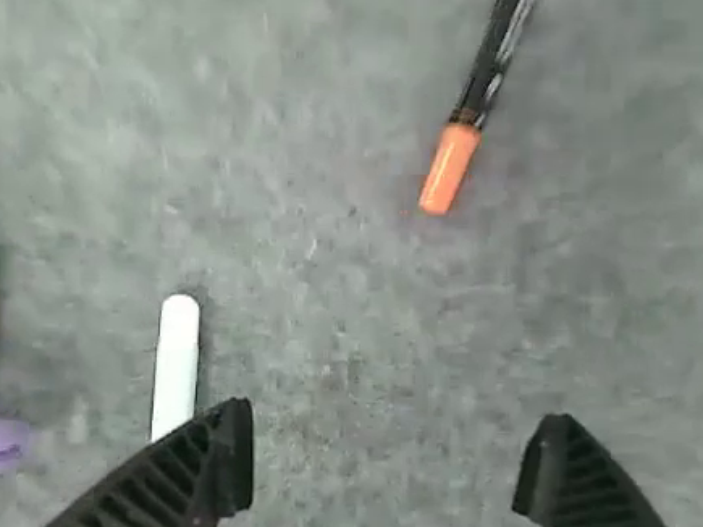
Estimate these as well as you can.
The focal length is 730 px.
range to the orange-capped black pen seen at <485, 62>	23 cm
depth to pixel <440, 20>	23 cm
depth at pixel <357, 4>	23 cm
pixel <178, 456> depth (from camera)	11 cm
